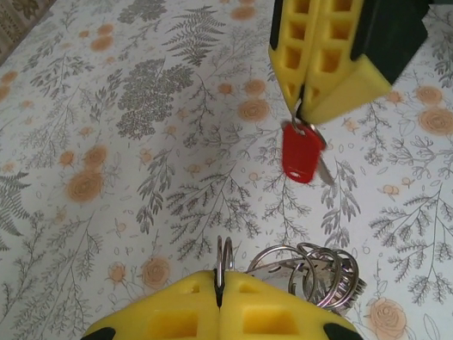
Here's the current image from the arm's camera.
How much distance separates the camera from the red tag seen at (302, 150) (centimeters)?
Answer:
16 cm
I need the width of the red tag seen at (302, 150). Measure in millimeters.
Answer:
19 mm
